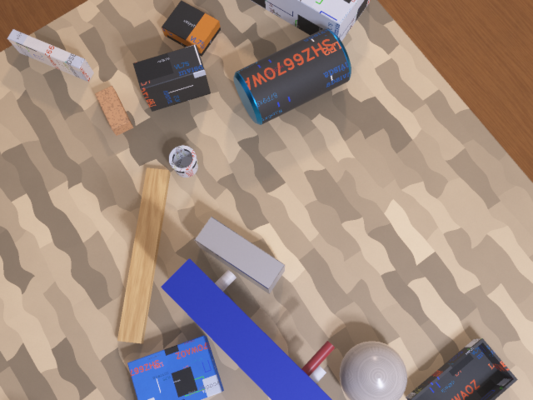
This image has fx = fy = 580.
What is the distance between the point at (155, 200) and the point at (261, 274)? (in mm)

154 mm.

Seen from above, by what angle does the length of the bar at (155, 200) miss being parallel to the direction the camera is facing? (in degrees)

11°.

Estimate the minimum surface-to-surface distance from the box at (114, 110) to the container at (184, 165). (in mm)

65 mm.

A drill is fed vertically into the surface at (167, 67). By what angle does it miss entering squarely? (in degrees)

0°.

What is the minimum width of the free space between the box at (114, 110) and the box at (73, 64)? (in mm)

29 mm.

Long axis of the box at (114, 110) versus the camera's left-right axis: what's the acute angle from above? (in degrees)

63°.

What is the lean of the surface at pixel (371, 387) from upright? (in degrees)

69°.

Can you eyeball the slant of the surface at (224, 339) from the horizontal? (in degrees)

0°.

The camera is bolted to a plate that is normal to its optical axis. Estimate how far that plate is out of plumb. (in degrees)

75°.

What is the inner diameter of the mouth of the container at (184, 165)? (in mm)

23 mm.

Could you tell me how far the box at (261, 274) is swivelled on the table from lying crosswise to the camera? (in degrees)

34°.

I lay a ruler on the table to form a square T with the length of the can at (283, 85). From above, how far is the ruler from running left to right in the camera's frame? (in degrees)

67°.

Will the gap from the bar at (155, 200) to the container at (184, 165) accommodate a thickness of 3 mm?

Yes.

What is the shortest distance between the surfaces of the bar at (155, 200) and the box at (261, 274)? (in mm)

46 mm.

